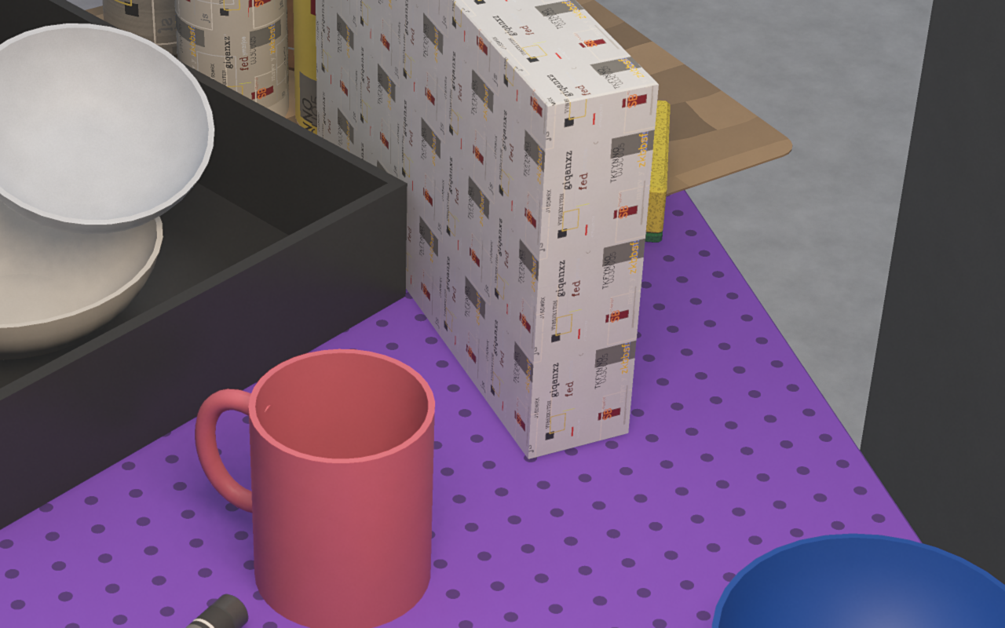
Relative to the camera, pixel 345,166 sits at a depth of 4 ft.
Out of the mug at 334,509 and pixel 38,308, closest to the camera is the mug at 334,509.
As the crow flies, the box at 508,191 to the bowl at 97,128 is 1 ft.
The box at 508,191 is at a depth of 4 ft.
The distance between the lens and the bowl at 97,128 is 4 ft.
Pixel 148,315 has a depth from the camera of 4 ft.
